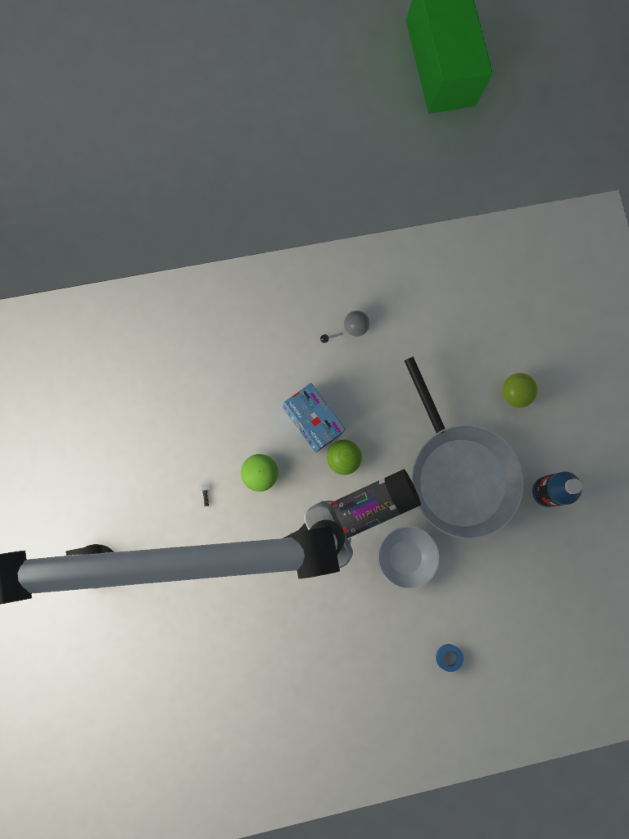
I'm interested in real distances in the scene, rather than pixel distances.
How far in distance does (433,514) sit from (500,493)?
0.504ft

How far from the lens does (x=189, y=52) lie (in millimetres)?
2773

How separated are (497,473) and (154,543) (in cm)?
74.2

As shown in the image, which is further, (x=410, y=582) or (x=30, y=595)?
(x=410, y=582)

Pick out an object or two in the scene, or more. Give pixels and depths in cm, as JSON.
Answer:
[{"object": "bottle", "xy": [557, 489], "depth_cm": 179.5}, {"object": "bowl", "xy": [408, 557], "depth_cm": 187.0}]

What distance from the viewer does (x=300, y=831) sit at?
2.461 m

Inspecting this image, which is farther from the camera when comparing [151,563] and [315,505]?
[315,505]

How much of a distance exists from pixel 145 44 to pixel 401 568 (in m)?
1.870

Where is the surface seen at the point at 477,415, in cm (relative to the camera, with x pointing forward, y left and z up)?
(193.2, -35.5, 0.8)

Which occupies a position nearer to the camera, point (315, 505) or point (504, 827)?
point (315, 505)

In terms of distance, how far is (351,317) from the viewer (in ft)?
6.189

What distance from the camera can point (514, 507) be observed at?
186.8 centimetres

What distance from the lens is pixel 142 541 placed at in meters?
1.832

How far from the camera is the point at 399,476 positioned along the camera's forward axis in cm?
166.4

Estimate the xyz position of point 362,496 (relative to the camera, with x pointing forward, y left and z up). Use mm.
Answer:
(1674, -90, -144)

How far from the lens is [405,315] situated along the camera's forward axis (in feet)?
6.403

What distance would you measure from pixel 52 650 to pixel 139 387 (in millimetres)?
562

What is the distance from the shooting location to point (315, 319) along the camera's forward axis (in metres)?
1.933
